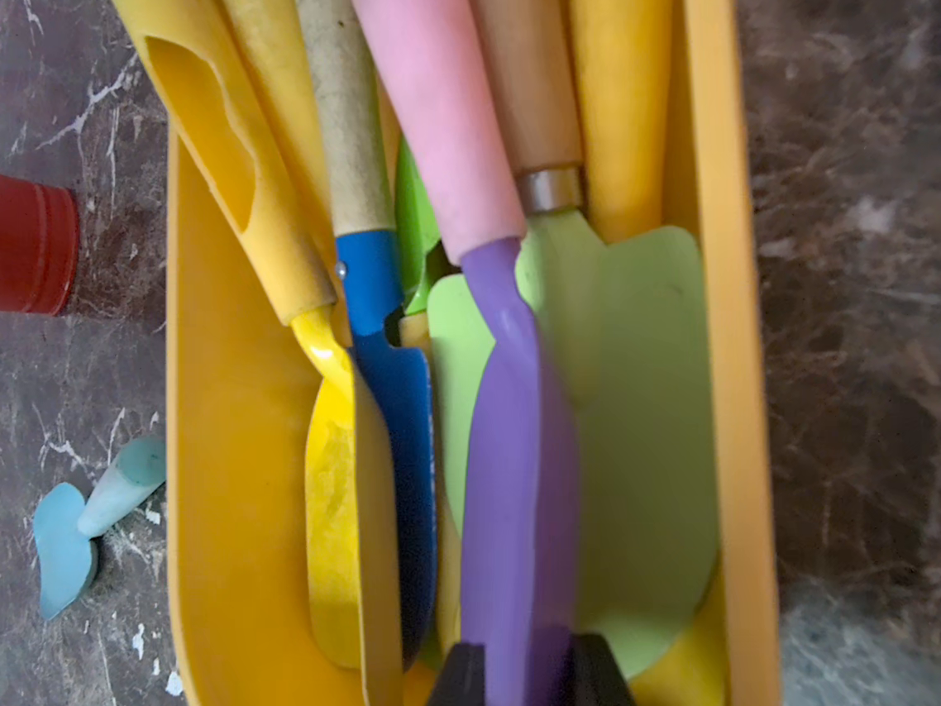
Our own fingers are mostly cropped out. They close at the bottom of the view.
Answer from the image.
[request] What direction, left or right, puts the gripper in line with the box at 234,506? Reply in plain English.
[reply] My answer: left.
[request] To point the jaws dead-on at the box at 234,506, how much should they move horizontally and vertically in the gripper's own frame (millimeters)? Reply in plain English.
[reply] Shift 88 mm left and 27 mm down.
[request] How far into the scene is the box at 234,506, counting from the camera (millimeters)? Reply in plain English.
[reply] 172 mm.
